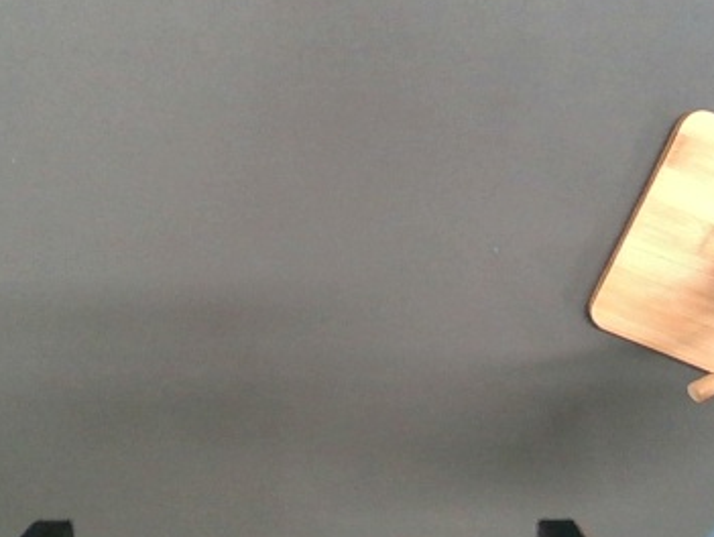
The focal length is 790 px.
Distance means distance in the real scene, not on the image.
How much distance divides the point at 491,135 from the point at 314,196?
0.426ft

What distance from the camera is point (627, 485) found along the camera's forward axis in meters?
0.59

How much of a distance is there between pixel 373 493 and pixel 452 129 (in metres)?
0.28

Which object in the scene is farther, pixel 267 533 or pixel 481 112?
pixel 267 533

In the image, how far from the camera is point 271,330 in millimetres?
587

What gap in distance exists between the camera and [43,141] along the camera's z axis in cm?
56.6

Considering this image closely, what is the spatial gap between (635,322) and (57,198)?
42.6 centimetres

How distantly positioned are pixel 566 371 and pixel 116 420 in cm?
34.6

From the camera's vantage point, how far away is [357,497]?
0.61m

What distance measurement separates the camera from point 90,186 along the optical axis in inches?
22.50

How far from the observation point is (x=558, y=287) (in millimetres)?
561

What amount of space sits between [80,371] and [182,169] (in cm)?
18.1

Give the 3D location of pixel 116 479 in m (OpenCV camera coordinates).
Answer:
(-0.193, 0.169, 0.628)

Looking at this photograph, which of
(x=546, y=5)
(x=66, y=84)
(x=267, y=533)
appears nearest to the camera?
(x=546, y=5)

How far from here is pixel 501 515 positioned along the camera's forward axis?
23.91 inches

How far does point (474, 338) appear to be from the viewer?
57.5 cm

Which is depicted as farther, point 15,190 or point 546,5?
point 15,190

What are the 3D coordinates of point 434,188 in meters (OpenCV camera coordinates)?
(0.054, -0.056, 0.551)

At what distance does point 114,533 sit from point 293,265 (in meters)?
0.28

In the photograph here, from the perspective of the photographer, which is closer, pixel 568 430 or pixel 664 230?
pixel 664 230

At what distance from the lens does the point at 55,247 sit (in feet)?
1.92

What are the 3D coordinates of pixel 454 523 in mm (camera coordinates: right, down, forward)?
(76, 199, 612)

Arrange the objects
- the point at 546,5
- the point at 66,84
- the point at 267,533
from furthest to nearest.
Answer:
the point at 267,533 > the point at 66,84 > the point at 546,5
